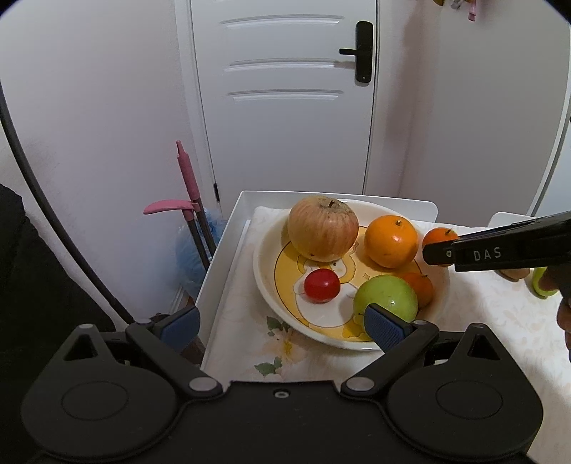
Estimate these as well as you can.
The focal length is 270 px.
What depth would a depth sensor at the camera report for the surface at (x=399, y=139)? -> 1.074 m.
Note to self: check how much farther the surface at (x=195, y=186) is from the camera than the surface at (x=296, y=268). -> 0.175 m.
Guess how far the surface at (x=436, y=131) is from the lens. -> 0.789 m.
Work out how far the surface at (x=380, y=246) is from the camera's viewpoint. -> 0.258 m.
